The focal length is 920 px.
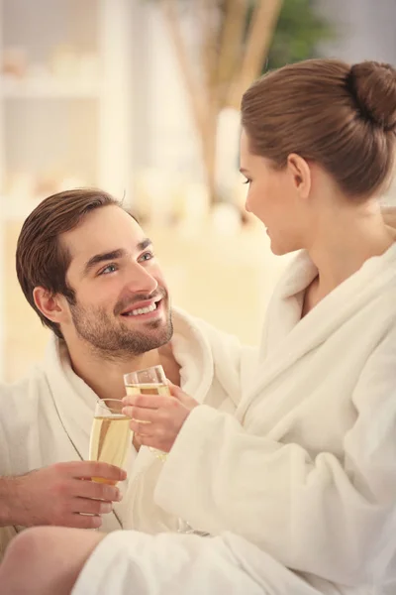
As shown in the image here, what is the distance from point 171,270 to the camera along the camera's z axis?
192 inches

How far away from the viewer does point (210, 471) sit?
1.64 m

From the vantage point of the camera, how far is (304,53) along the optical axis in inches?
217

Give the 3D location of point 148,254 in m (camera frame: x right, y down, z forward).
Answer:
(-0.12, -0.10, 2.20)

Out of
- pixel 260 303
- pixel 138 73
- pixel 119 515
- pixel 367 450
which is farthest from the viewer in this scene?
pixel 138 73

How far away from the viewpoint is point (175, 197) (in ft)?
16.5

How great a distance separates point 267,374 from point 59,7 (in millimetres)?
4634

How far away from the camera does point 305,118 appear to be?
164 centimetres

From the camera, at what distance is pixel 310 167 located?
1.67 metres

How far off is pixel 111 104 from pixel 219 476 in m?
4.06

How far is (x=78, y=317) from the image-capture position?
218 centimetres

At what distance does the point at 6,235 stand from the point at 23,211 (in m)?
0.17

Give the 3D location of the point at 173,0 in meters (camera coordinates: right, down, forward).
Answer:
(-0.14, -1.71, 5.28)

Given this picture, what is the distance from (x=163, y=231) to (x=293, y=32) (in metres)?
1.59

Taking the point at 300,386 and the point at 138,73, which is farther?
the point at 138,73

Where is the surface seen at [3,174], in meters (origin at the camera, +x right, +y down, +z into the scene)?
(-1.19, -0.75, 5.60)

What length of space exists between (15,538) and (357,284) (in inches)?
29.2

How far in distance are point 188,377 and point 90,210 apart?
1.51 ft

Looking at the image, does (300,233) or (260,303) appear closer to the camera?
(300,233)

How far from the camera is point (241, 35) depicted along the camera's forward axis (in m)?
5.42

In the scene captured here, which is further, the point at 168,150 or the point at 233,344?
the point at 168,150

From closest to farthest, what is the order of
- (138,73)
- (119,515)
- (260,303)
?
(119,515) < (260,303) < (138,73)

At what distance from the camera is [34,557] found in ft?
4.95
